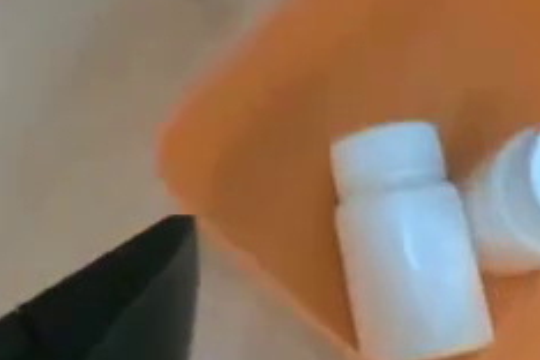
- To set a cup down right next to the bottle near (418, 308), which side of the image should it go on, right or left?
- Right.
- If you resized a life-size image of the bottle near (418, 308) to match the actual dimensions of the white cap near (388, 155), would you be enlarging it?
- No.
